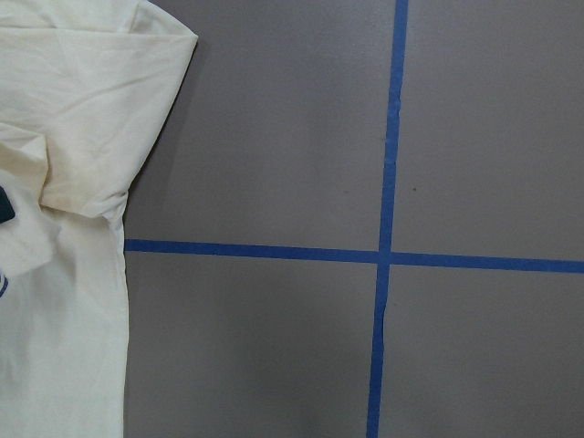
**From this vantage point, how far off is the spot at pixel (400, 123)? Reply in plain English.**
Along the camera's viewing axis, the spot at pixel (400, 123) is 338 millimeters out.

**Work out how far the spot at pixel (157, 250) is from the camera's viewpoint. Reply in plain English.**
Along the camera's viewing axis, the spot at pixel (157, 250) is 348 millimeters out.

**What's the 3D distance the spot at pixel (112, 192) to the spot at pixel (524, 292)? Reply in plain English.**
The distance of the spot at pixel (112, 192) from the spot at pixel (524, 292) is about 338 millimeters.

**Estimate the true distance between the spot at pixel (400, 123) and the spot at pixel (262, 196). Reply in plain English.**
The distance of the spot at pixel (400, 123) from the spot at pixel (262, 196) is about 125 millimeters.

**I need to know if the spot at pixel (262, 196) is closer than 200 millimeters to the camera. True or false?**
false

